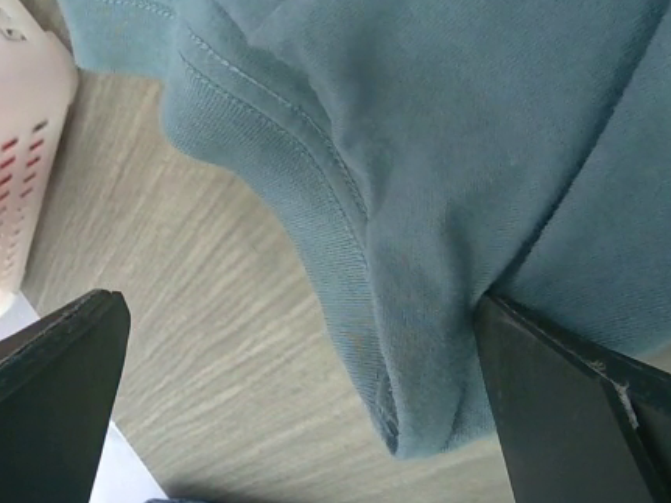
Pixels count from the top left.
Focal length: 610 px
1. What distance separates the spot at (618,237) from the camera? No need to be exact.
~12 cm.
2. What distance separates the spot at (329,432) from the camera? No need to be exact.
~22 cm.
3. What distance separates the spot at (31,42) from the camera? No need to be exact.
~21 cm.
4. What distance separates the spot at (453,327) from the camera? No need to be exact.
~15 cm.
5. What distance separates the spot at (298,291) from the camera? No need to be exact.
~20 cm.
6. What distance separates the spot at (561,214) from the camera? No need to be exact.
~13 cm.
